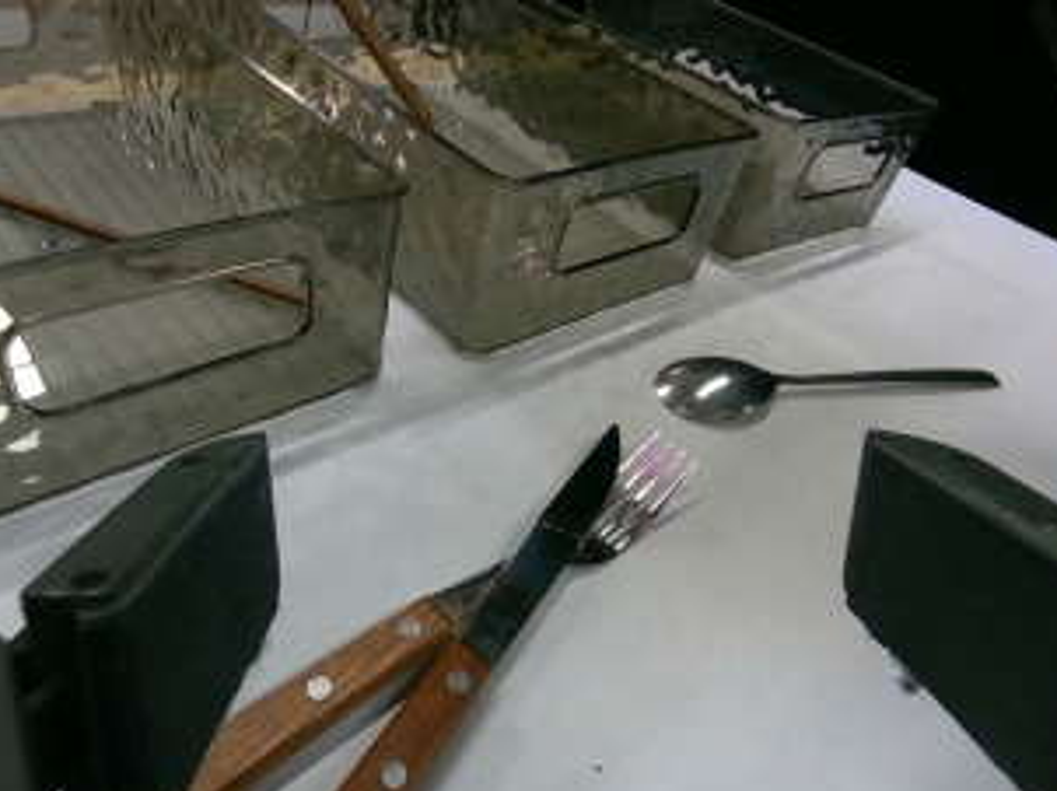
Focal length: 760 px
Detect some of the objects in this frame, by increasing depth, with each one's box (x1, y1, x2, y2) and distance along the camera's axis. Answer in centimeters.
- gray transparent plastic bin: [210, 0, 756, 354], 25.9 cm
- silver metal spoon: [654, 357, 1001, 420], 31.1 cm
- gray transparent plastic bin: [536, 0, 938, 259], 37.5 cm

